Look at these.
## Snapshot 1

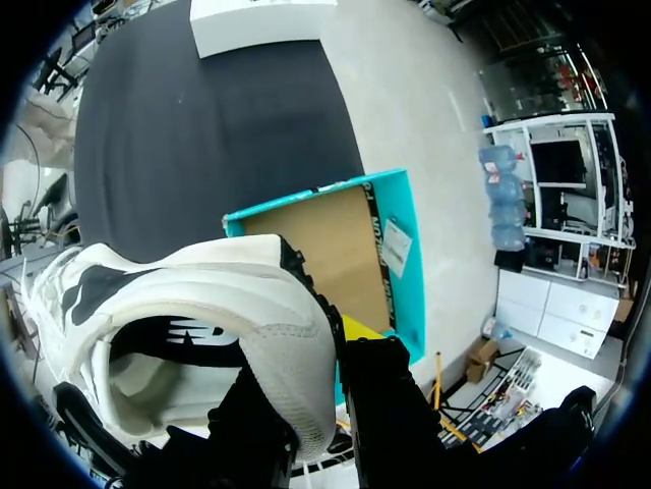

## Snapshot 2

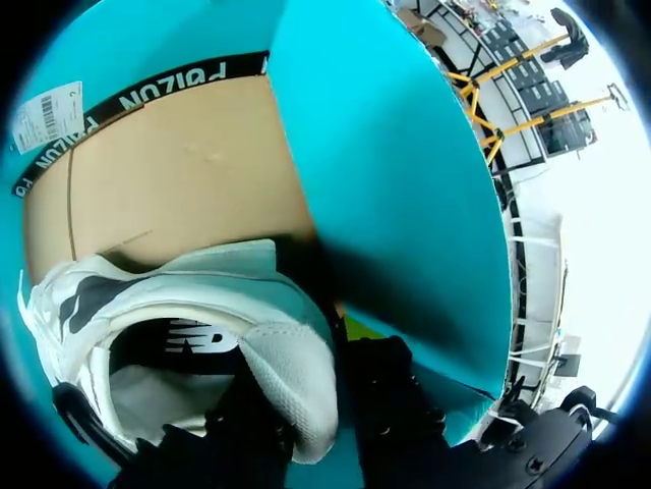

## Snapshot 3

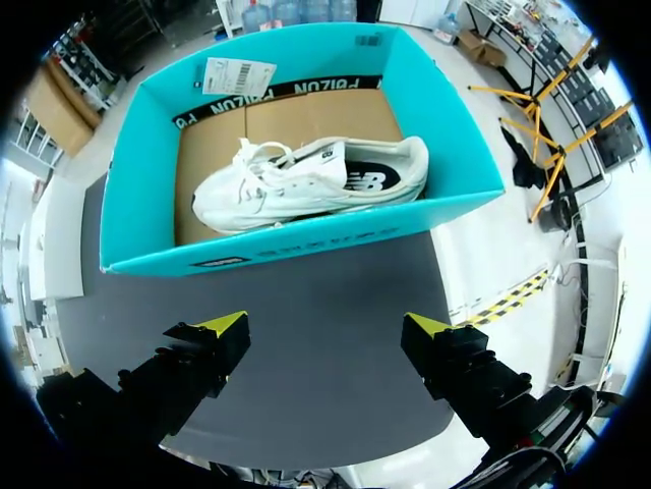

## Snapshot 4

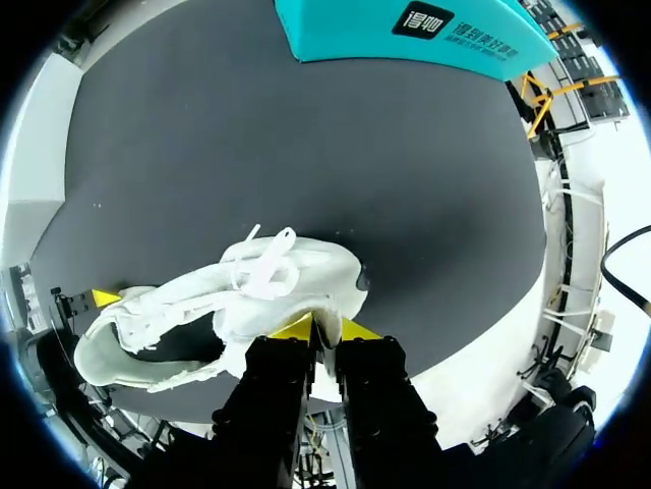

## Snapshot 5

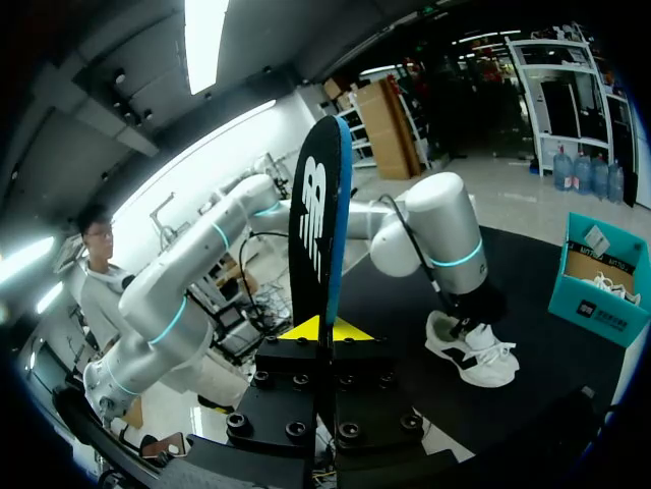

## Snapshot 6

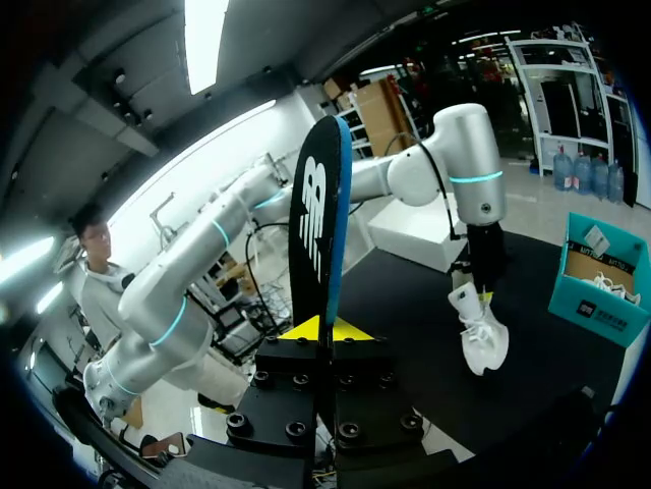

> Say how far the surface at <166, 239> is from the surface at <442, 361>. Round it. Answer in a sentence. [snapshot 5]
It comes to 7 ft.
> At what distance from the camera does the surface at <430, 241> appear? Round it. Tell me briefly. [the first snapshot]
5 ft, roughly.
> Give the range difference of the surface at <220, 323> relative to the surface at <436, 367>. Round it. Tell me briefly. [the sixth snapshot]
Around 4 ft, I think.
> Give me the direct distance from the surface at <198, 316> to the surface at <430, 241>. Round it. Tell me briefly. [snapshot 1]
About 6 ft, straight-line.
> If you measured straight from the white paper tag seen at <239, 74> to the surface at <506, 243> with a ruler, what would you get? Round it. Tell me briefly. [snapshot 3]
About 5 ft, straight-line.
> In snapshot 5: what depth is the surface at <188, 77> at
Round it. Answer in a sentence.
The camera is 4 ft from the surface at <188, 77>.
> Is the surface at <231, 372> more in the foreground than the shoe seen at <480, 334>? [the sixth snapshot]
No.
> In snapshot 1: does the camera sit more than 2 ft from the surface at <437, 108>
Yes.
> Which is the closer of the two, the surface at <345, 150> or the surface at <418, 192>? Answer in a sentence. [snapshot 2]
It's the surface at <418, 192>.
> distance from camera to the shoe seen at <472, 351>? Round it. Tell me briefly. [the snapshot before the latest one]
Depth: 1 ft.
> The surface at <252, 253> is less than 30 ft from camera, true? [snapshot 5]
Yes.
